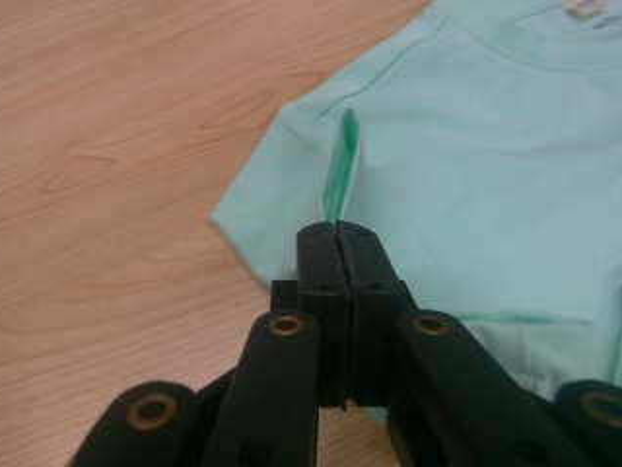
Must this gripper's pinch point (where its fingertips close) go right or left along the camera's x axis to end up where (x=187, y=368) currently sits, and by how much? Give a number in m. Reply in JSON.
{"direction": "left", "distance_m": 0.044}

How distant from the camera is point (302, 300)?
7.9 cm

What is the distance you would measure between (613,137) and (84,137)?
0.706 ft

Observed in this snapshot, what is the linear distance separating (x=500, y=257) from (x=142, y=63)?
0.582 feet

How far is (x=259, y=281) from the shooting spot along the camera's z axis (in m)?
0.143

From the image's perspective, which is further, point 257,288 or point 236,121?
point 236,121

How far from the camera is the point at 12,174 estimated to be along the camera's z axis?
0.168 m

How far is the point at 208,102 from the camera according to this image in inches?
7.25

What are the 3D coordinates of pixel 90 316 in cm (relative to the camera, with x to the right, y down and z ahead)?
(-7.6, 2.8, 14.0)

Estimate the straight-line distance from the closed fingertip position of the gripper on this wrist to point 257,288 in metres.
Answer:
0.040

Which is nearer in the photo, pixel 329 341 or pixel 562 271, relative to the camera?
pixel 329 341

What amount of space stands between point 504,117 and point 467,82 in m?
0.023

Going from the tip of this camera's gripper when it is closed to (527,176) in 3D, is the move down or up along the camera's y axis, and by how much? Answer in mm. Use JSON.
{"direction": "up", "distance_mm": 27}

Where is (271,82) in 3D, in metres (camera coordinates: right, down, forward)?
(-0.018, -0.068, 0.189)

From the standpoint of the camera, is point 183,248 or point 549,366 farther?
point 183,248

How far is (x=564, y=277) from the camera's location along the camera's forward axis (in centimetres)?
12.8

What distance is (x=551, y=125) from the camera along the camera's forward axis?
170 mm

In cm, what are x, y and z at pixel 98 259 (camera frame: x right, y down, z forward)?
(-7.8, 1.0, 15.0)

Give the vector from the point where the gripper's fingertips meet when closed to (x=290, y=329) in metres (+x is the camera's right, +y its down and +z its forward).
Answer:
(-0.008, 0.010, -0.041)

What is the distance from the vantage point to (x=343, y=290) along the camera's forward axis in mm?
80

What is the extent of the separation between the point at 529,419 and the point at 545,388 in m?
0.061

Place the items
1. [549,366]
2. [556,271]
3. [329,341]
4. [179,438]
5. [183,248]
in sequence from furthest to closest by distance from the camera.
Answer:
[183,248] → [556,271] → [549,366] → [329,341] → [179,438]

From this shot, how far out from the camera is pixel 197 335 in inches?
5.35

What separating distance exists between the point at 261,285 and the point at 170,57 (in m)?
0.127

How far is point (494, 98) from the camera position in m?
0.178

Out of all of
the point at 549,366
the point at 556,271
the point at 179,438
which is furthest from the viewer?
the point at 556,271
